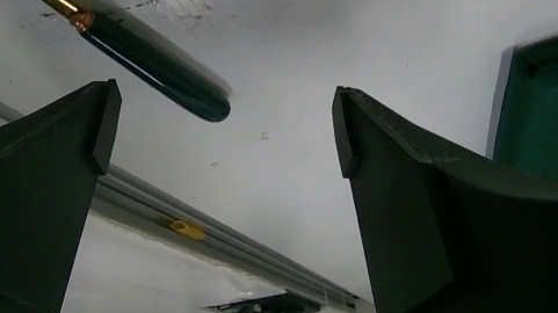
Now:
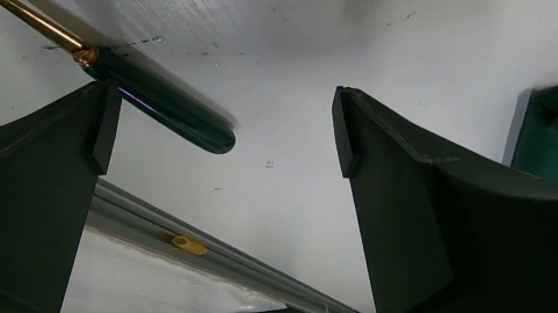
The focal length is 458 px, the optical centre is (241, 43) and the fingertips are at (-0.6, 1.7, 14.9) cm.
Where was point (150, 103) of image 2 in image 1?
[146, 68]
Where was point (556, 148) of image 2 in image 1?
[539, 103]
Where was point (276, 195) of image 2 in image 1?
[272, 169]
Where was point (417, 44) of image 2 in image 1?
[403, 2]
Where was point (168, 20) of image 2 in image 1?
out of view
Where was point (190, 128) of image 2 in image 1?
[186, 95]
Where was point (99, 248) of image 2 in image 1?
[98, 232]
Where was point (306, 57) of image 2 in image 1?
[298, 19]
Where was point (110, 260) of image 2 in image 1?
[110, 245]
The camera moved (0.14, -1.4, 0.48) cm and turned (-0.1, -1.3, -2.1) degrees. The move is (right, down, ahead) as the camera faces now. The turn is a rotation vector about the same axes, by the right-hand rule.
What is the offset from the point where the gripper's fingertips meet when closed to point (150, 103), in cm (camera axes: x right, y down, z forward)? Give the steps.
In image 1: (146, 68)
Lens distortion: small
Corrected for the turn = (146, 68) rotated by (0.1, 1.3, 2.1) degrees = (156, 64)
Disparity in y = 64 - 103 = -39 px
Pixels from centre = 64 - 43 = 21 px
Depth = (focal length * move down - pixels from centre * move ahead) / disparity = (458 * (-1.4) - 21 * 0.48) / (-39) = (-641.2 - 10.08) / (-39) = -651.28 / (-39) = 16.7 cm
Right of the camera = (x - centre x) * depth / focal length = (150 - 241) * 16.7 / 458 = -3.3 cm
Down from the camera = (y - centre y) * depth / focal length = (103 - 43) * 16.7 / 458 = 2.2 cm
Offset = (right, down, depth) - fingertips = (-3.3, 2.2, 16.7) - (-0.6, 1.7, 14.9) = (-2.7, 0.5, 1.8) cm
If I closed now, would that point be between the fingertips? maybe
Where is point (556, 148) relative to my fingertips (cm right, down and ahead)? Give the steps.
In image 1: (539, 103)
Lens distortion: small
Corrected for the turn = (539, 103) rotated by (0.1, 1.3, 2.1) degrees = (551, 114)
Disparity in y = 114 - 148 = -34 px
Pixels from centre = 114 - 43 = 71 px
Depth = (focal length * move down - pixels from centre * move ahead) / disparity = (458 * (-1.4) - 71 * 0.48) / (-34) = (-641.2 - 34.08) / (-34) = -675.28 / (-34) = 19.9 cm
Right of the camera ≈ 13.9 cm
Down from the camera ≈ 4.7 cm
Offset = (right, down, depth) - fingertips = (13.9, 4.7, 19.9) - (-0.6, 1.7, 14.9) = (14.5, 3.0, 5.0) cm
If I closed now, would that point be between the fingertips? no
